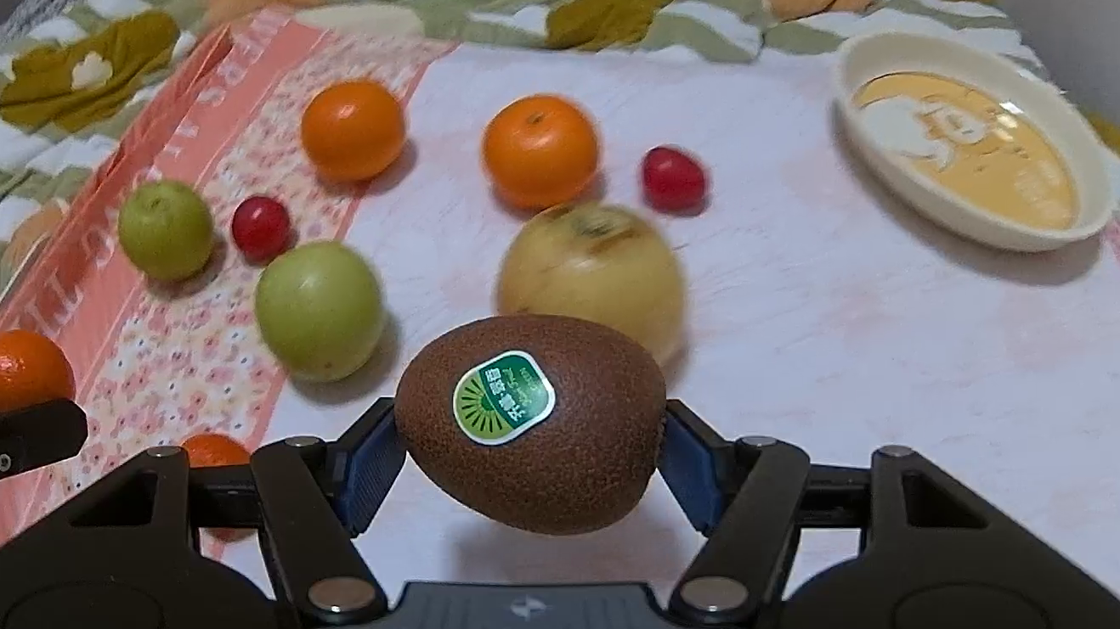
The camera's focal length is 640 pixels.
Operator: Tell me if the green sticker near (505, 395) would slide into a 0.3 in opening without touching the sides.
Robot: no
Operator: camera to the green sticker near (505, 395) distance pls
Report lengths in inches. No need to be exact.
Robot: approx. 5 in
